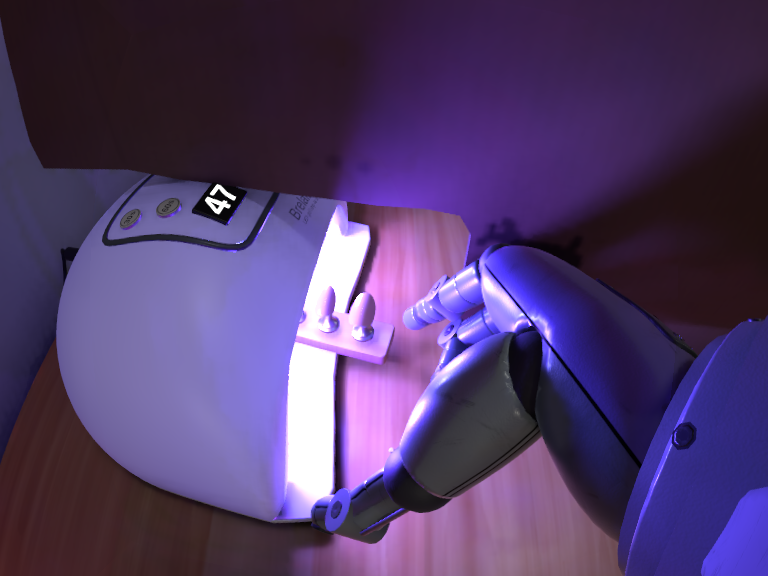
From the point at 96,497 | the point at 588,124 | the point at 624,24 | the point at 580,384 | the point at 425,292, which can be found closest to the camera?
the point at 580,384

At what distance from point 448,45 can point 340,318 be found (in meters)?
0.164

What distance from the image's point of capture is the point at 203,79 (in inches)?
4.79

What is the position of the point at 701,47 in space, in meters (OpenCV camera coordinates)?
(0.121, -0.092, 0.084)

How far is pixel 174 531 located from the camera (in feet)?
0.476

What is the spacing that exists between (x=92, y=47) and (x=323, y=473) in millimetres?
232

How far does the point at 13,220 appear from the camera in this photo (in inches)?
7.22

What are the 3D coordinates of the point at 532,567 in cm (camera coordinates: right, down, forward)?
(7.5, 14.1, 14.2)

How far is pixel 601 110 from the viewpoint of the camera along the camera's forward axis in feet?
0.378

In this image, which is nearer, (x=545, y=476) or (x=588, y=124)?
(x=588, y=124)

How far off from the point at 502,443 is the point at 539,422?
12mm

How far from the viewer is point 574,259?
0.557ft

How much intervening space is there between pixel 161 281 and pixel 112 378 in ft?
0.148

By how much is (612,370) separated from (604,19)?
0.118 metres

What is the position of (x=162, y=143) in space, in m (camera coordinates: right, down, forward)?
(-0.103, -0.067, 0.144)

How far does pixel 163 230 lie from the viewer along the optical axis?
0.451 feet

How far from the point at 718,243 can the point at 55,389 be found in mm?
434

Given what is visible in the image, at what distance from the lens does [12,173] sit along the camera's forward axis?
175 mm

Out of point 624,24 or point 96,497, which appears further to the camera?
point 96,497

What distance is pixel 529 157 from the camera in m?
0.136

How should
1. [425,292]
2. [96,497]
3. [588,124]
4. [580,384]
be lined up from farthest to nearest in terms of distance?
[425,292] → [96,497] → [588,124] → [580,384]

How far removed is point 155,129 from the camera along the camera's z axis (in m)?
0.138

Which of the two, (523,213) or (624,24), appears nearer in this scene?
(624,24)
